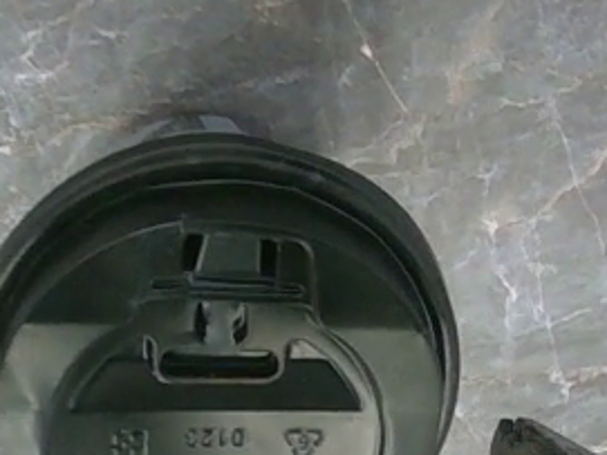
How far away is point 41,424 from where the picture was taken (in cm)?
16.0

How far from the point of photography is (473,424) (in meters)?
0.29

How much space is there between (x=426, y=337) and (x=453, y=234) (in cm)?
11.1

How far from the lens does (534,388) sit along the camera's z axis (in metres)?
0.29

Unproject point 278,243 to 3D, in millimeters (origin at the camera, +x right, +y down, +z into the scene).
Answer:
(-4, 3, 153)

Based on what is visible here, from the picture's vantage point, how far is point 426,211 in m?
0.27

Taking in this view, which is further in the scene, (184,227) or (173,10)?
(173,10)

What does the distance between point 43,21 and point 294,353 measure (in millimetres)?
119

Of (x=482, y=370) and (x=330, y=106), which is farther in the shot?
(x=482, y=370)

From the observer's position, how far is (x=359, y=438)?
0.17m

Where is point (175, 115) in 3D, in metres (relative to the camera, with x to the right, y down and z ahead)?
(-0.033, -0.028, 0.250)

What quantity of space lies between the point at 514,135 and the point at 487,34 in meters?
0.03

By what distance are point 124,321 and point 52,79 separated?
10.8 cm

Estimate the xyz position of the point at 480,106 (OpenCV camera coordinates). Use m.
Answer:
(0.045, -0.031, 0.260)

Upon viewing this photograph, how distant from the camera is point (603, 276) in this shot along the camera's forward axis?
28.3 centimetres

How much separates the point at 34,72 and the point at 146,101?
0.094ft

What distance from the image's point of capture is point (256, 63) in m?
0.25

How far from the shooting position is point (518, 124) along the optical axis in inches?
10.37

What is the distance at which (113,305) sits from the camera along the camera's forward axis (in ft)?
0.50

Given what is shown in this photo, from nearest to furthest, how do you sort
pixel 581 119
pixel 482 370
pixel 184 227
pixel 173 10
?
pixel 184 227
pixel 173 10
pixel 581 119
pixel 482 370

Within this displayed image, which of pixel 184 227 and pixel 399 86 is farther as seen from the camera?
pixel 399 86

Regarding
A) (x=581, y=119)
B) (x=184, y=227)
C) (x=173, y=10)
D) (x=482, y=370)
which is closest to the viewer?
(x=184, y=227)
